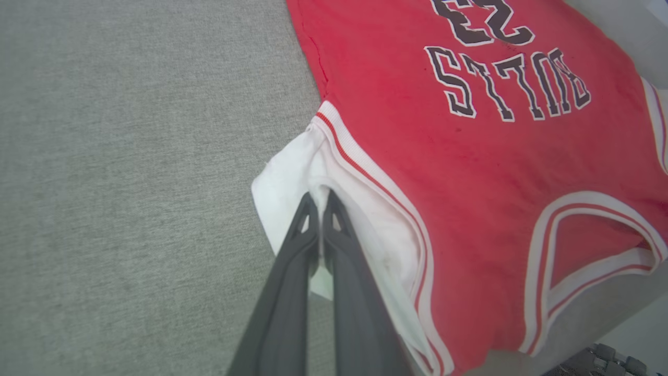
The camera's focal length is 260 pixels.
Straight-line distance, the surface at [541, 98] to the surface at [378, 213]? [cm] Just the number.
18.3
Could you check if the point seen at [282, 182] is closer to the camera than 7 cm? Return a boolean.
false
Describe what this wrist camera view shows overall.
A dark two-fingered gripper reaches in from the bottom of the view toward white fabric at the edge of a red sleeveless jersey. The jersey has white trim and dark lettering outlined in white, and appears upside down. It lies on a plain grey surface, with some dark items in the bottom right corner.
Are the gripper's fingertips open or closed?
Closed, or nearly so
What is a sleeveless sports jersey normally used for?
Wearing, often for playing basketball
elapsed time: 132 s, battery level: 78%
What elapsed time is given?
132 s
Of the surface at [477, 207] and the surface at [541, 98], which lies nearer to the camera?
surface at [477, 207]
